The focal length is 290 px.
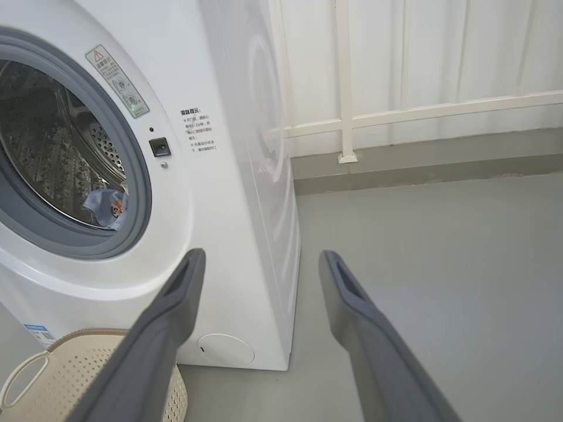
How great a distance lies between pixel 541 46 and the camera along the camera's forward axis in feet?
3.135

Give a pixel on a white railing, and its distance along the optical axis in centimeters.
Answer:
(434,109), 103.7 centimeters

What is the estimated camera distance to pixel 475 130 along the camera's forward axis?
117.1 centimetres

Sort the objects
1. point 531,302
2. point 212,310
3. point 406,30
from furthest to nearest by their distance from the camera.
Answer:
point 406,30
point 531,302
point 212,310

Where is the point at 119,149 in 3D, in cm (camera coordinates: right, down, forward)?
(-20.0, -7.7, 34.0)

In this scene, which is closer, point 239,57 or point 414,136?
point 239,57

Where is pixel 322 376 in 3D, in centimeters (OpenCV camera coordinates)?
(7.6, 30.4, 53.4)

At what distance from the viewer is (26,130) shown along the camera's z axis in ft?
1.711

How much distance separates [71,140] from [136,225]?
484mm

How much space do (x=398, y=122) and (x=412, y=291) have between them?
2.439 feet

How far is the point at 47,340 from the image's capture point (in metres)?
0.586

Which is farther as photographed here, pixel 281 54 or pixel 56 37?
pixel 281 54

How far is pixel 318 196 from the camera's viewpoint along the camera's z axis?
1125 mm

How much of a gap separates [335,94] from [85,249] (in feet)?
3.048

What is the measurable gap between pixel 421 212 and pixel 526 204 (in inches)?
11.08

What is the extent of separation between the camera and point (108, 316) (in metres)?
0.507

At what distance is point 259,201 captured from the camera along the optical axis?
1.307 ft

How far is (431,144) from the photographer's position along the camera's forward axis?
46.78 inches
